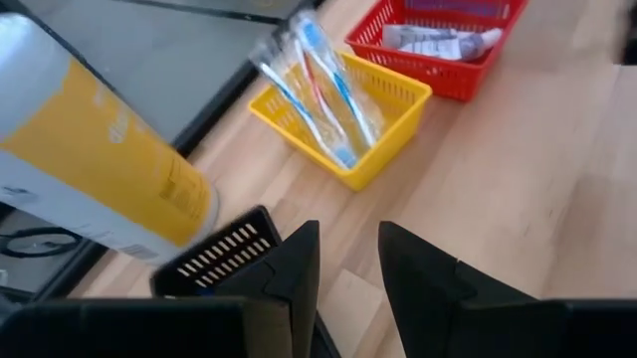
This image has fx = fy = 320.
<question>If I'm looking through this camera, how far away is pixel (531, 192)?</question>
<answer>26 centimetres</answer>
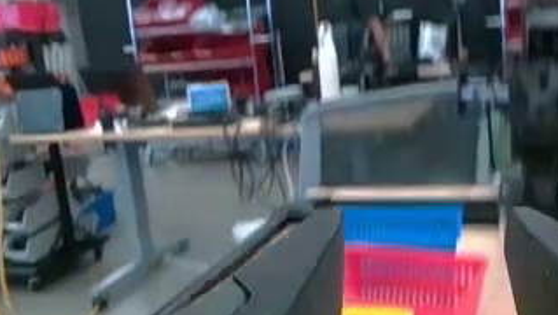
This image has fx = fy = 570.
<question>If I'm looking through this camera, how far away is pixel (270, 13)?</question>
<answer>481 centimetres</answer>
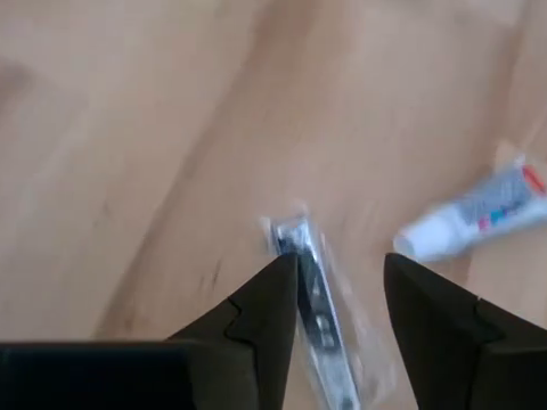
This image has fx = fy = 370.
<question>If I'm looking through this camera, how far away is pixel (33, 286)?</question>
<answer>14 centimetres</answer>
